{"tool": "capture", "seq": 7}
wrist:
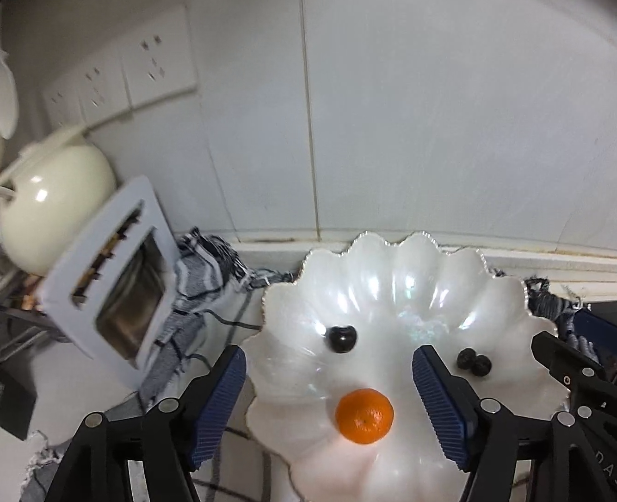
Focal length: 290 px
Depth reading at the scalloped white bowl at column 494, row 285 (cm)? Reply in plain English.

25.5 cm from the camera.

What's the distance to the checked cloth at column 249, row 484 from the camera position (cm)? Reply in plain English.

Somewhere near 17.9 cm.

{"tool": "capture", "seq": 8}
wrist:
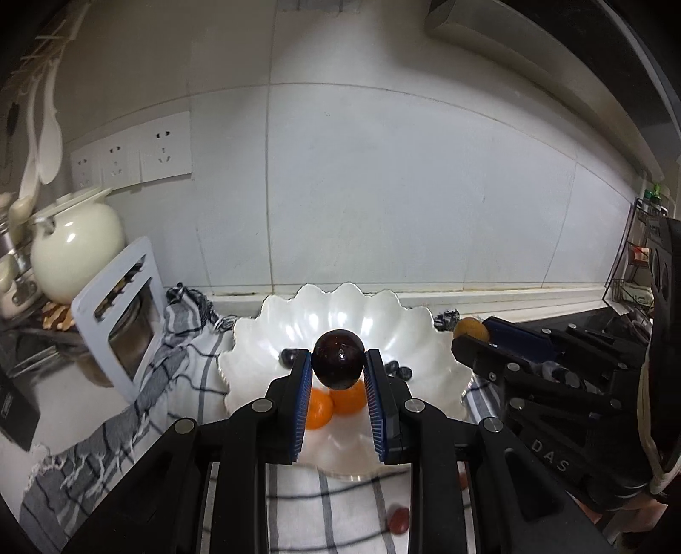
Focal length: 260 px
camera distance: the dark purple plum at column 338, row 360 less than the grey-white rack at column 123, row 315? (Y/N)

Y

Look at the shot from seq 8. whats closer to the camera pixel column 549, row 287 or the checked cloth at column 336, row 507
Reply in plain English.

The checked cloth at column 336, row 507 is closer to the camera.

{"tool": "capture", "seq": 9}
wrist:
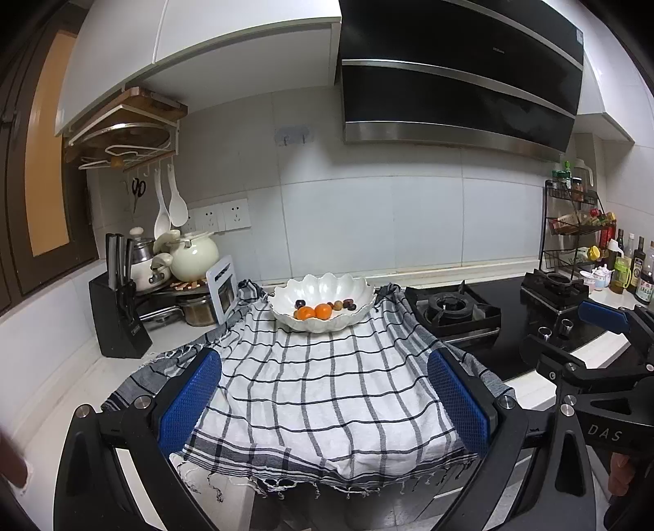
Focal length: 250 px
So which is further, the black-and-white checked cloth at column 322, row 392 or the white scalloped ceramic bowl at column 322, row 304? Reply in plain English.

The white scalloped ceramic bowl is the more distant one.

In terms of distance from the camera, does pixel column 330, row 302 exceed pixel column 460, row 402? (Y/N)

Y

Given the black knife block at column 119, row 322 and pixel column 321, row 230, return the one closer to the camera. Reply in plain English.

Should be the black knife block at column 119, row 322.

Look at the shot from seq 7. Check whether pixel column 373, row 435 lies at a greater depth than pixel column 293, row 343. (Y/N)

N

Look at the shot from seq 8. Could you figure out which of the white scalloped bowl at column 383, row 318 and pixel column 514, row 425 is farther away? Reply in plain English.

The white scalloped bowl at column 383, row 318 is the more distant one.

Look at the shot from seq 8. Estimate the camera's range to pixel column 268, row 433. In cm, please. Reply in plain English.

Around 7.1 cm.

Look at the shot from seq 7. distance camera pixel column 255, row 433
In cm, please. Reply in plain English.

Around 15.9 cm.

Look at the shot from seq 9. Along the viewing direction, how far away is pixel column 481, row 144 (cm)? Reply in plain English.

56.9 cm from the camera.

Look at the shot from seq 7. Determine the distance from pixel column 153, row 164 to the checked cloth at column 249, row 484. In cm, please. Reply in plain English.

About 34.9 cm, straight-line.

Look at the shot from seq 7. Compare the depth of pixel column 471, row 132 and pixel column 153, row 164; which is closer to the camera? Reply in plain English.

Pixel column 471, row 132 is closer.

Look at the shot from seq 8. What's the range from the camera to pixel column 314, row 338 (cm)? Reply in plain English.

About 37.0 cm.

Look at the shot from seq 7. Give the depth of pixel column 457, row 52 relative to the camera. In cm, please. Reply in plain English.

That's 18.0 cm.

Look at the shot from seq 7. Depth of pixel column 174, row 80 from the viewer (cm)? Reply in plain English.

It's 22.5 cm away.

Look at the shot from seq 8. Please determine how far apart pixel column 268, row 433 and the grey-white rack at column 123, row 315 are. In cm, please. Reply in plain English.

approx 32.2 cm

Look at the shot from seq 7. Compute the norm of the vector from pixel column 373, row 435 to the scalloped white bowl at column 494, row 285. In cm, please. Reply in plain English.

Estimated: 19.8 cm.

